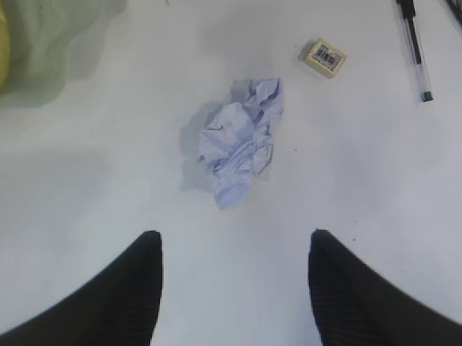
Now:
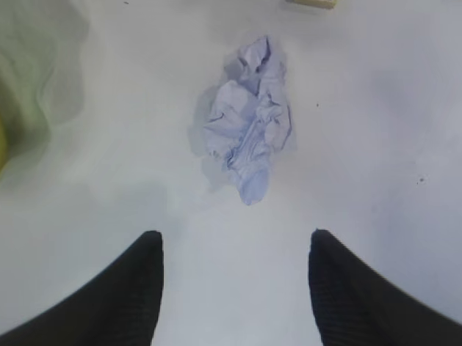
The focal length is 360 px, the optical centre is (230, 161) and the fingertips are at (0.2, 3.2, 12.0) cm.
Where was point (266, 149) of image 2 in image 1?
[250, 168]
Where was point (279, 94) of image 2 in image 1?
[275, 128]
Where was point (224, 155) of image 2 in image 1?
[209, 162]
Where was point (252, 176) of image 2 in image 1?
[231, 186]
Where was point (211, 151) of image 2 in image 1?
[200, 154]
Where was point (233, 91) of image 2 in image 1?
[237, 111]
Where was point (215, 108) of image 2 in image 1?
[217, 120]
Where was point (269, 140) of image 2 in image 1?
[256, 162]
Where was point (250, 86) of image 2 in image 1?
[251, 113]
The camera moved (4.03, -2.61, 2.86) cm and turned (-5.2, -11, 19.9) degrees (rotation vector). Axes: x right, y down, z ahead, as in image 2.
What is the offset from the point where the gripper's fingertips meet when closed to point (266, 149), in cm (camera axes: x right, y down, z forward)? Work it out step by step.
Same point in image 1: (250, 168)
Lens distortion: small
Corrected for the turn = (250, 168) rotated by (5.2, 11, -19.9) degrees = (315, 116)
Disparity in x = 315 - 266 = 49 px
Pixels from centre = 315 - 230 = 85 px
Depth = (focal length * move right - pixels from centre * move ahead) / disparity = (360 * 4.03 - 85 * 2.86) / 49 = (1450.8 - 243.1) / 49 = 1207.7 / 49 = 24.6 cm
Right of the camera = (x - centre x) * depth / focal length = (266 - 230) * 24.6 / 360 = 2.5 cm
Down from the camera = (y - centre y) * depth / focal length = (149 - 161) * 24.6 / 360 = -0.8 cm
Offset = (right, down, depth) - fingertips = (2.5, -0.8, 24.6) - (0.2, 3.2, 12.0) = (2.3, -4.0, 12.6) cm
Would closing now pinch that exact spot? no
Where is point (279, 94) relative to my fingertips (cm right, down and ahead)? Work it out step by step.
Same point in image 1: (275, 128)
Lens distortion: small
Corrected for the turn = (275, 128) rotated by (5.2, 11, -19.9) degrees = (327, 67)
Disparity in x = 327 - 279 = 48 px
Pixels from centre = 327 - 230 = 97 px
Depth = (focal length * move right - pixels from centre * move ahead) / disparity = (360 * 4.03 - 97 * 2.86) / 48 = (1450.8 - 277.42) / 48 = 1173.38 / 48 = 24.4 cm
Right of the camera = (x - centre x) * depth / focal length = (279 - 230) * 24.4 / 360 = 3.3 cm
Down from the camera = (y - centre y) * depth / focal length = (94 - 161) * 24.4 / 360 = -4.5 cm
Offset = (right, down, depth) - fingertips = (3.3, -4.5, 24.4) - (0.2, 3.2, 12.0) = (3.1, -7.7, 12.4) cm
Would closing now pinch that exact spot? no
